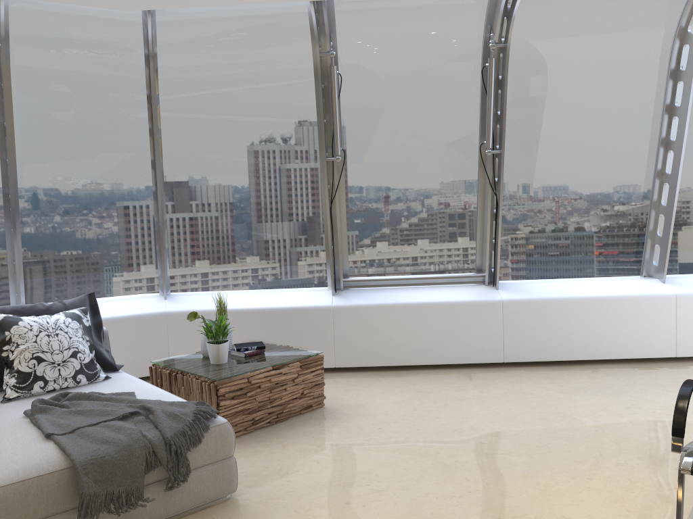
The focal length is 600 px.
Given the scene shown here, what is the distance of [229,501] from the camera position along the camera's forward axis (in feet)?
10.1

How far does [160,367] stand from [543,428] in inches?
107

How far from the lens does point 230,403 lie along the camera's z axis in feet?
12.9

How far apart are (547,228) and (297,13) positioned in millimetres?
3009

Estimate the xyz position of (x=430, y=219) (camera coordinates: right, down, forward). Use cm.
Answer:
(80, -38, 573)

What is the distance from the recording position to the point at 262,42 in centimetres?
514

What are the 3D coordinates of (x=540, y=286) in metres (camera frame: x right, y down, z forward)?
(1.82, 0.26, 5.63)

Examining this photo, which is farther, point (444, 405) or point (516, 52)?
point (516, 52)

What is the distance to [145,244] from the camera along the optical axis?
5807 mm

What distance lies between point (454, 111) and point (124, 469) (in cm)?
403

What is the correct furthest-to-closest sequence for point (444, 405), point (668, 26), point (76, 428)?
point (668, 26) → point (444, 405) → point (76, 428)

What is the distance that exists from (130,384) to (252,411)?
0.82 m

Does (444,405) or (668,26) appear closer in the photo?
(444,405)

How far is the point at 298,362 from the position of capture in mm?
4367

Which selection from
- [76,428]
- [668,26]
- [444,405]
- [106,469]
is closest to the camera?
[106,469]

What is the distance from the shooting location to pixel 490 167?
5313mm

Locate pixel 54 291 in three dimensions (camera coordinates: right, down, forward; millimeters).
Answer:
(-2690, 296, 5529)

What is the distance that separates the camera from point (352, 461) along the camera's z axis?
353 centimetres

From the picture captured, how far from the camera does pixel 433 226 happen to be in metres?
5.75

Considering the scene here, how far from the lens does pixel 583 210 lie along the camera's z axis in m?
5.66

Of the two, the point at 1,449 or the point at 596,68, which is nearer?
the point at 1,449

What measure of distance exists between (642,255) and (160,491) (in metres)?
4.91

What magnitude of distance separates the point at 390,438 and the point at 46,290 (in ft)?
11.6
